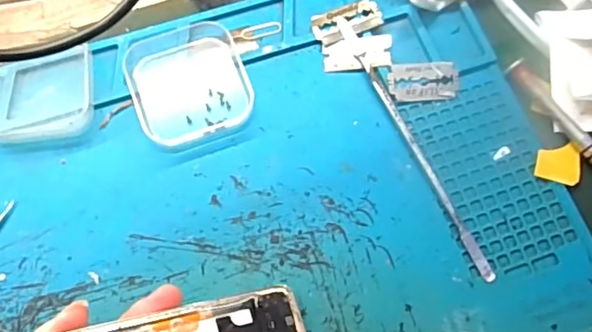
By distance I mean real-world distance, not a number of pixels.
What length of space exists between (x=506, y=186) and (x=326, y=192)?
99 mm

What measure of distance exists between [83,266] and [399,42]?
0.717 feet

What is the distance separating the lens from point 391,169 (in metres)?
0.319

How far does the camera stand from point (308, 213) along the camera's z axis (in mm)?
309

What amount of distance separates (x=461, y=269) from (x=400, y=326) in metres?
0.044

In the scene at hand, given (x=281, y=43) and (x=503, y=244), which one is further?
(x=281, y=43)

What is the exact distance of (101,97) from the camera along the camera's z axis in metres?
0.327

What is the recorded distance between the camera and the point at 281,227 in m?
0.306

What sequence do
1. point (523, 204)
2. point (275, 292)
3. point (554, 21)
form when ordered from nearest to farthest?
1. point (275, 292)
2. point (523, 204)
3. point (554, 21)

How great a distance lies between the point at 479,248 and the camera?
11.96 inches

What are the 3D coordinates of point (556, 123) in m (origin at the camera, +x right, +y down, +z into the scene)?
(0.150, -0.024, 0.329)

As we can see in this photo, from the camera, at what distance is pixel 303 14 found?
0.349m

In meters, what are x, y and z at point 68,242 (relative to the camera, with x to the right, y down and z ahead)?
(-0.120, 0.040, 0.301)

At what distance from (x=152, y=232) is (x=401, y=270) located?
13.3 cm

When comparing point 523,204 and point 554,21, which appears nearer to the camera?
point 523,204

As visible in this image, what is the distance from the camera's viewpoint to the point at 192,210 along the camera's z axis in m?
0.309

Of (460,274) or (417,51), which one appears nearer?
(460,274)

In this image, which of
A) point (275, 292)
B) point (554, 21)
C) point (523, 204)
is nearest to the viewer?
point (275, 292)

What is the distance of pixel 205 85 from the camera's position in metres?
0.330

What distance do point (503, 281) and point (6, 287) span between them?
25.6 cm

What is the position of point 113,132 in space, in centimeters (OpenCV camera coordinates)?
(-10.3, -1.9, 32.4)

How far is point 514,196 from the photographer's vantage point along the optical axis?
31.5 centimetres

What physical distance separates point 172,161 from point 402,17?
16.4 centimetres
